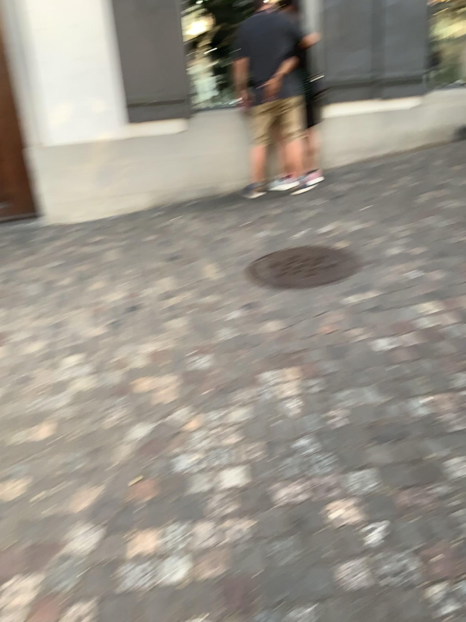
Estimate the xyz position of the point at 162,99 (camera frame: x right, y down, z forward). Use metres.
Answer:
(-0.65, -1.90, 4.72)

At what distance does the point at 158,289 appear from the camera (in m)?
3.24

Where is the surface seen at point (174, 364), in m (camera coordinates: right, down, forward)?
(-0.28, 0.26, 2.47)

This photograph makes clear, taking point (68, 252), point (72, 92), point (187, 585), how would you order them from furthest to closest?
point (72, 92) → point (68, 252) → point (187, 585)

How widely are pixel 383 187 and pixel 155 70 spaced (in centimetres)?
229

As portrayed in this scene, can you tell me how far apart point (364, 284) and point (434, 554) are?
1.76 metres

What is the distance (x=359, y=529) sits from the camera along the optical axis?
5.10ft

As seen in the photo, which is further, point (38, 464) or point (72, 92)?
point (72, 92)

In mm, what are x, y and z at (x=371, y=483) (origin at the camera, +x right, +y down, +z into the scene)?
(452, 573, 1708)

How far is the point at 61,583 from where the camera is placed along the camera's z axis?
4.82 ft

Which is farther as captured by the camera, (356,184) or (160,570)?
(356,184)

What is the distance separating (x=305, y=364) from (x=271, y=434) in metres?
0.49

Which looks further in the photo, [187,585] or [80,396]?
[80,396]

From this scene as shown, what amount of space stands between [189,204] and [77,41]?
1.64 metres

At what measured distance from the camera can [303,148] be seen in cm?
485

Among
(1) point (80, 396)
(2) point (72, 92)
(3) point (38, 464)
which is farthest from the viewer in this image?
(2) point (72, 92)

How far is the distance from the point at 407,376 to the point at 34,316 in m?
2.11

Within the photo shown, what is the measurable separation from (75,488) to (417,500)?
113cm

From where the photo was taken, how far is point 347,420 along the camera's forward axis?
78.6 inches

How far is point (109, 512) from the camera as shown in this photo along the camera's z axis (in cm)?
168

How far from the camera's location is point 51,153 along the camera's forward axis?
4.59m

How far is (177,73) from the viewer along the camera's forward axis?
4703mm

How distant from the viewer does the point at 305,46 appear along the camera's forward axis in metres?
4.67
